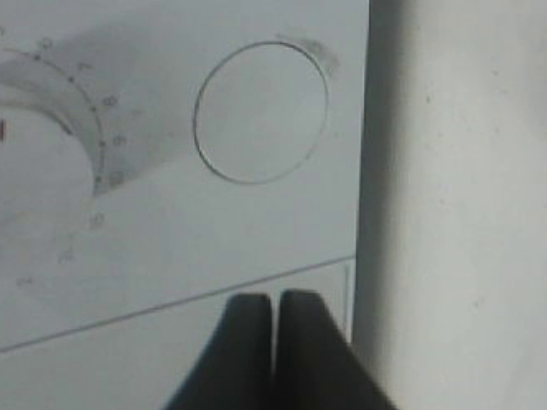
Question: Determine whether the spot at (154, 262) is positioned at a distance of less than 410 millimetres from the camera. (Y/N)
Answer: Y

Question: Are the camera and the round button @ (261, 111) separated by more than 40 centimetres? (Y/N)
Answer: N

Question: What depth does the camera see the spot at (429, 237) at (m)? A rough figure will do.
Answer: Roughly 0.22 metres

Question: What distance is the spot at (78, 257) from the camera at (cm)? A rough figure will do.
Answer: Roughly 19 centimetres

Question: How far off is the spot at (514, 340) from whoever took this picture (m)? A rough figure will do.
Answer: Roughly 0.20 metres

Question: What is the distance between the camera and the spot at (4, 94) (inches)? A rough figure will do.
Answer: Roughly 6 inches

